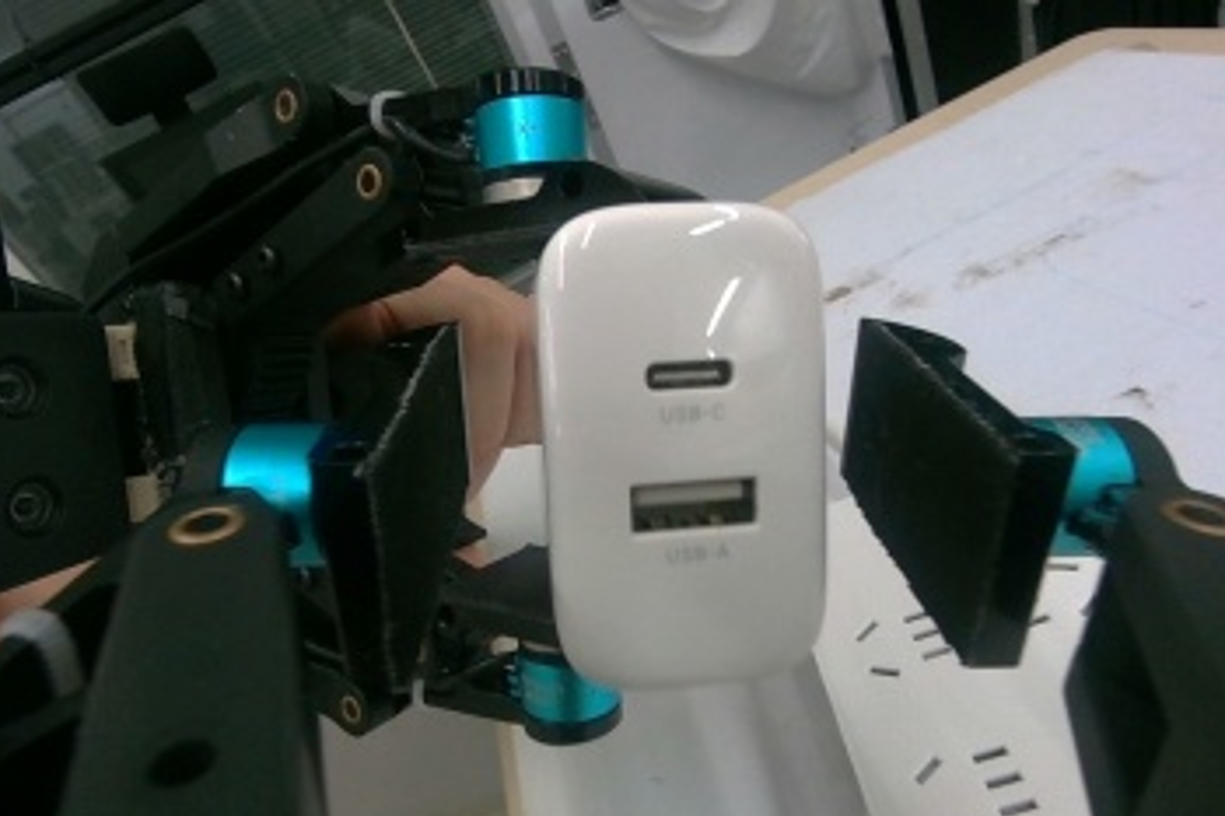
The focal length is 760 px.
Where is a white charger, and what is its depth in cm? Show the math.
Location: (677, 285)
Endpoints: (675, 203), (695, 682)
Size in the image = √((695 − 675)² + (682 − 203)²) = 479 px
Physical size ≈ 5.2 cm
Depth = focal length × physical size ÷ size in the image = 760 × 5.2 ÷ 479 = 8.3 cm
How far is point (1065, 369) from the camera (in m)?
0.30
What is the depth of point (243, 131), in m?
0.12
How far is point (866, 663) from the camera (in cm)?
20.3
